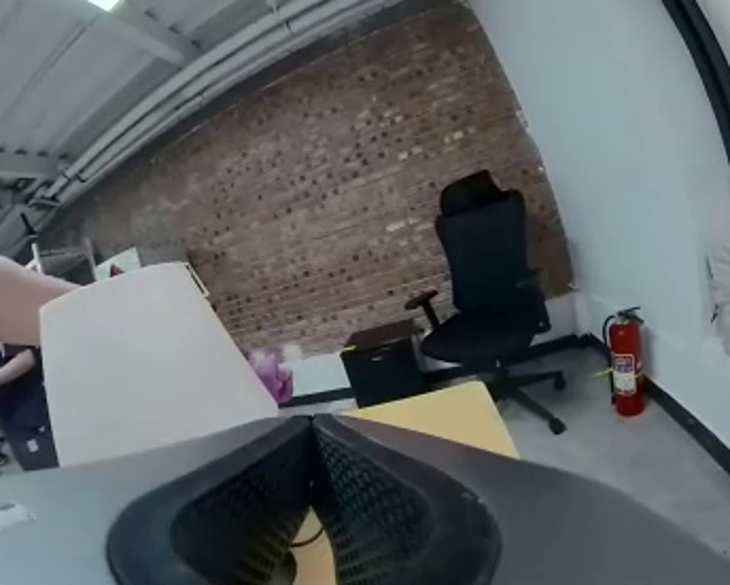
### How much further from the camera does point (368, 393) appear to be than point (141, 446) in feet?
5.5

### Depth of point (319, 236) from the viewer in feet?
7.0

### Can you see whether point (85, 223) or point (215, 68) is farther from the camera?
point (85, 223)

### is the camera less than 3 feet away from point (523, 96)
no

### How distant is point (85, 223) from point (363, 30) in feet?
10.5

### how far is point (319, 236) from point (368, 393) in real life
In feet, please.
3.5

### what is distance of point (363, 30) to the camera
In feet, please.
5.8

